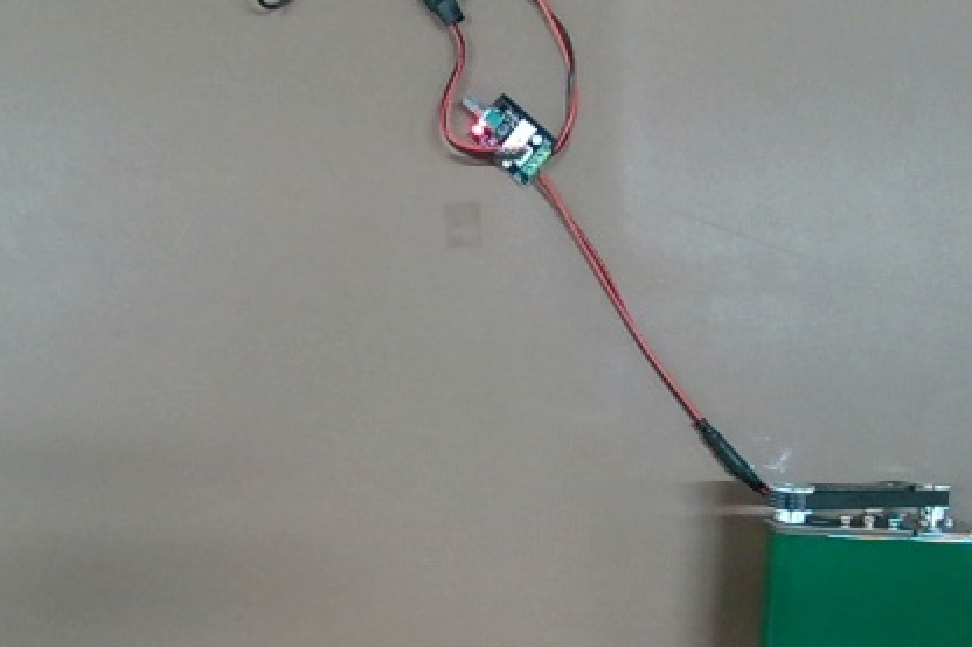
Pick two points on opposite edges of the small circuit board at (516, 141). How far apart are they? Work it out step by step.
True span ≈ 5.7 cm
Edges: (478, 103), (541, 166)
Span in pixels = √((541 − 478)² + (166 − 103)²) = 89 px
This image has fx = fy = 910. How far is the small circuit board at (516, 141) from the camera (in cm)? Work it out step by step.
Depth = focal length × true span ÷ span in pixels = 910 × 5.7 ÷ 89 = 58.3 cm
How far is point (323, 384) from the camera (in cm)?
59.4
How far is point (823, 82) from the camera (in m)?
0.573
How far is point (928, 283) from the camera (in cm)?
58.2
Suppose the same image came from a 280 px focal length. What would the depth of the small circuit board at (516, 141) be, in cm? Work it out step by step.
Depth = focal length × true span ÷ span in pixels = 280 × 5.7 ÷ 89 = 17.9 cm
